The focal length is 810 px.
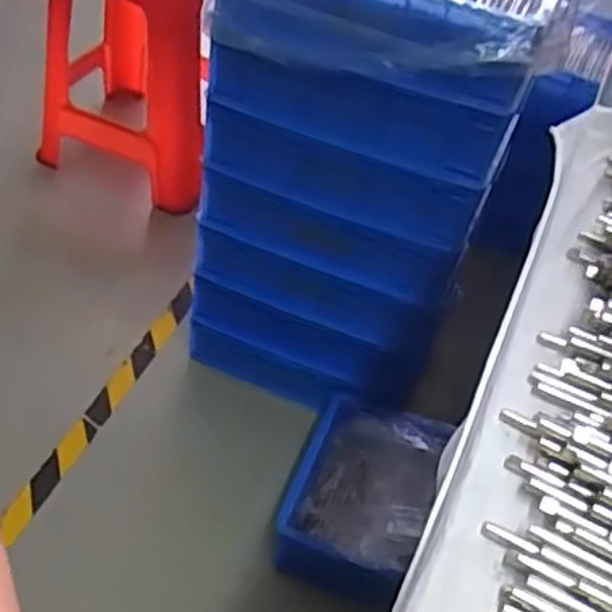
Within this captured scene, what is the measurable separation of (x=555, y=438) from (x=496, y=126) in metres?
0.655

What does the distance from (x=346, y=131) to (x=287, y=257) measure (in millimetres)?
224

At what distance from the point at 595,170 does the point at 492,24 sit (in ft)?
1.079

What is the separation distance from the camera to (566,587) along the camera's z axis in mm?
391

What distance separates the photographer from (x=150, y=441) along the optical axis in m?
1.365

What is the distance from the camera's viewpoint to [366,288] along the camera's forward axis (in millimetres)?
1272

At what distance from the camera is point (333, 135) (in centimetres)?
113.5

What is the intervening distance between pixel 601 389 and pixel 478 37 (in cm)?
59.7

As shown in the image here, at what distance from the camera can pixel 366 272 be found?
1251 mm

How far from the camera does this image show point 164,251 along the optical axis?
71.42 inches

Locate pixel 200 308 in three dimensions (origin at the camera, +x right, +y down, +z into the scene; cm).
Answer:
(-18.3, 1.0, 140.4)

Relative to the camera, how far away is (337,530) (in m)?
1.117

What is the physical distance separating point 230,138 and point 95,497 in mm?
590

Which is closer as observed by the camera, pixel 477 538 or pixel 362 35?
pixel 477 538

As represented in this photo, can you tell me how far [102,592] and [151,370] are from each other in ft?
1.354

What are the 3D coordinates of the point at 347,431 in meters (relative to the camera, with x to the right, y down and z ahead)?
(0.064, 0.199, 1.255)

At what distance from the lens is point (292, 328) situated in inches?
53.16

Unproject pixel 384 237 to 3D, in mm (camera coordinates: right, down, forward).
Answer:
(110, -92, 1206)

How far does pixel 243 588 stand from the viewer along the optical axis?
1.186 metres
